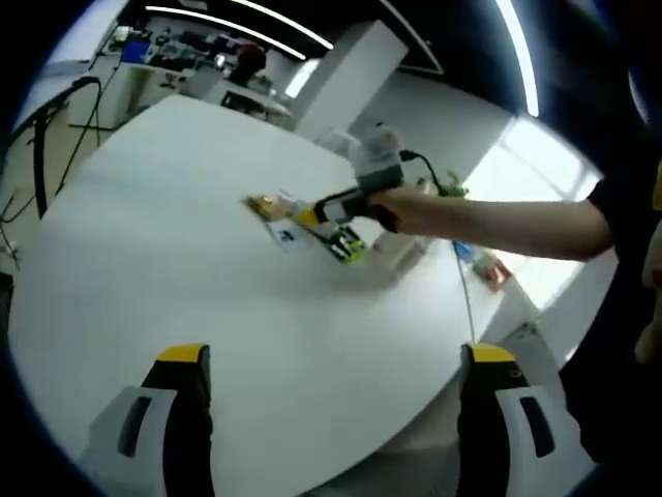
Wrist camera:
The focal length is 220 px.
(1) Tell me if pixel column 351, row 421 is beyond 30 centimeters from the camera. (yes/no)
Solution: no
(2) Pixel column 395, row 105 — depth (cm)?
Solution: 299.5 centimeters
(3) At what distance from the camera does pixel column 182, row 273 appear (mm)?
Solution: 178 millimeters
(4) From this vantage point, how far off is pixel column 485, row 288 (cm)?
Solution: 102.3 centimeters
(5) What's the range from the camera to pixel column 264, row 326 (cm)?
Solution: 19.6 centimeters
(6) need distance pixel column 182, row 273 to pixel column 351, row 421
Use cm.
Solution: 21.6 centimeters
